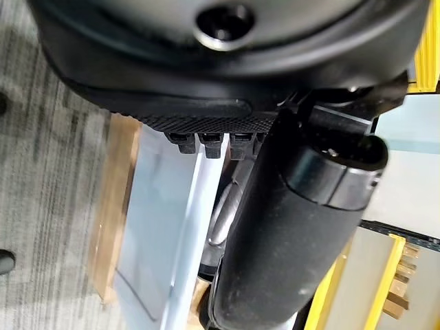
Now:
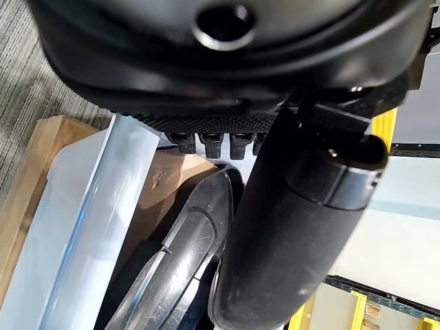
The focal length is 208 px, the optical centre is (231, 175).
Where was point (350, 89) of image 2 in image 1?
on the gripper
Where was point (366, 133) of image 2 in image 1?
on the gripper
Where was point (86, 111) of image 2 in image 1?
hidden
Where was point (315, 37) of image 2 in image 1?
on the gripper
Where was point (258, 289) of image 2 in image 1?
on the gripper
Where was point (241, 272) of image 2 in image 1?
on the gripper
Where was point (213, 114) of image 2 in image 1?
on the gripper
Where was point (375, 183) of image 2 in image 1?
on the gripper
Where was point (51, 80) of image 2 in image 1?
hidden
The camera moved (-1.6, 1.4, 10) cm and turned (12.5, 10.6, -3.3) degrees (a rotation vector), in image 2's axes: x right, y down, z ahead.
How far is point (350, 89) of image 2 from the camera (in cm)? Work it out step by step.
Same point in image 1: it moves with the camera, so can't triangulate
Estimated depth: about 5.2 cm
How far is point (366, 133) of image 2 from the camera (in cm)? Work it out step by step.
Same point in image 1: it moves with the camera, so can't triangulate
Estimated depth: about 5.7 cm
